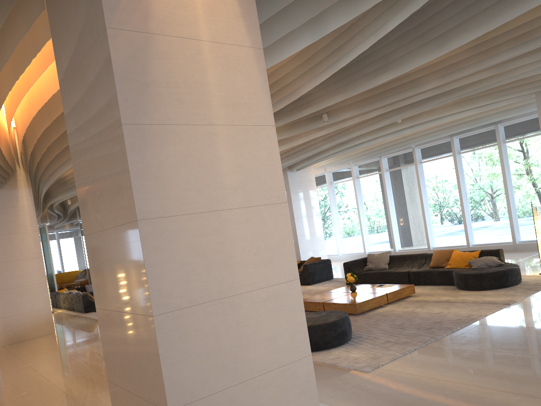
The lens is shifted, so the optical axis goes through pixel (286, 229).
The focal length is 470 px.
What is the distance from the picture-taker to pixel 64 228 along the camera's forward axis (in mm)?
27251

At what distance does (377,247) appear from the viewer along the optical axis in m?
17.0

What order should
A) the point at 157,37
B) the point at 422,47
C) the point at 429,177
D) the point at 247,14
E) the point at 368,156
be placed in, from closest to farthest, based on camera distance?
the point at 157,37 → the point at 247,14 → the point at 422,47 → the point at 429,177 → the point at 368,156

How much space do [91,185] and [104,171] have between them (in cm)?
36

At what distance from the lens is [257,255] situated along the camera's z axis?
3.55 m

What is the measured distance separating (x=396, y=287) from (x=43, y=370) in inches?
244

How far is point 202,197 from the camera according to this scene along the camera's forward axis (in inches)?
130

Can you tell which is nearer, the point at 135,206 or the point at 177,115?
the point at 135,206

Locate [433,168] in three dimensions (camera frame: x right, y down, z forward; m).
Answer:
(4.63, -1.94, 14.78)

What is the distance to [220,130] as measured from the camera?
3454 millimetres

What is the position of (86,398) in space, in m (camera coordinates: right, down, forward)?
(-2.43, 2.04, 5.68)

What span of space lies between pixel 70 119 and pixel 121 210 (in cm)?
121

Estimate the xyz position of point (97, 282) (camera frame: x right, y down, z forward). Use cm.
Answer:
(-156, 43, 386)

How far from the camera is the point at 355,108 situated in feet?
28.0

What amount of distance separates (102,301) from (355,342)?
3.51 m

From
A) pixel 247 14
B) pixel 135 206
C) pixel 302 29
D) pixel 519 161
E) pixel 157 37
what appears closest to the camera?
pixel 135 206

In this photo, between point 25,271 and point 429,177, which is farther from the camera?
point 429,177

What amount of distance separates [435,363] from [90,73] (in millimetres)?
4230

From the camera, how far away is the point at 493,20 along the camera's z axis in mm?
5242

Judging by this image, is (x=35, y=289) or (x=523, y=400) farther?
(x=35, y=289)

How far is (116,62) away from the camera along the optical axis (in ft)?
9.90

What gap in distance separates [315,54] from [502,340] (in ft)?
13.5

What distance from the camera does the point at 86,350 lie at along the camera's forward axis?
8.59 metres
